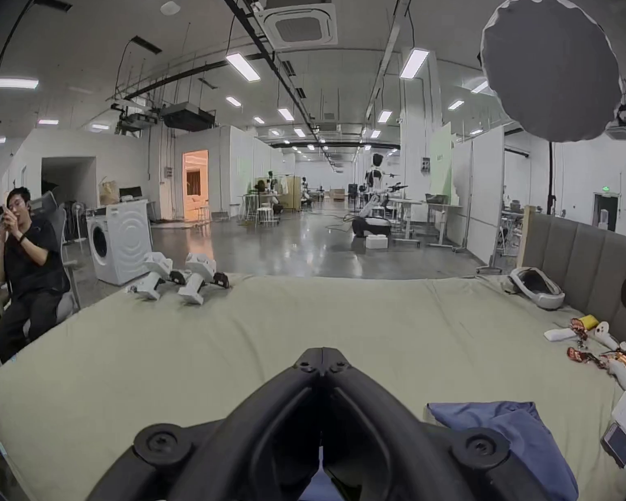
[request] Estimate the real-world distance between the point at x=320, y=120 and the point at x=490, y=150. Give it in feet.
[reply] 21.3 feet
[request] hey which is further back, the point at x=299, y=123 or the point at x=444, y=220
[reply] The point at x=299, y=123
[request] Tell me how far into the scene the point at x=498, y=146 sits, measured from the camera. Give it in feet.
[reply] 6.5 feet
